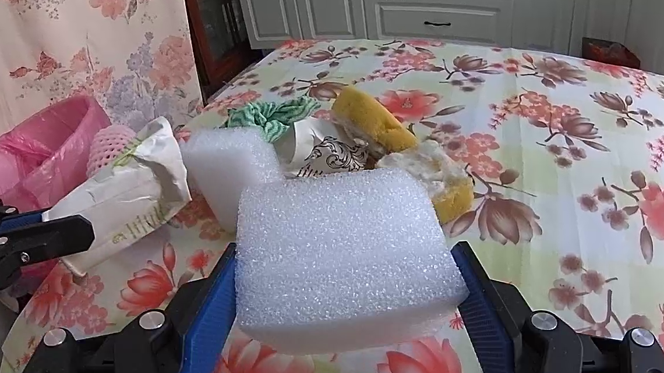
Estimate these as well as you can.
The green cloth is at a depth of 0.26 meters.
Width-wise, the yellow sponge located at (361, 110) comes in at 0.03 meters.
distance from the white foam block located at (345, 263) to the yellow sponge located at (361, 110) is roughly 0.18 meters
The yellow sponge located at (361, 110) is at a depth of 0.27 meters.
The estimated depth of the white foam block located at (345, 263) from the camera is 0.10 meters.
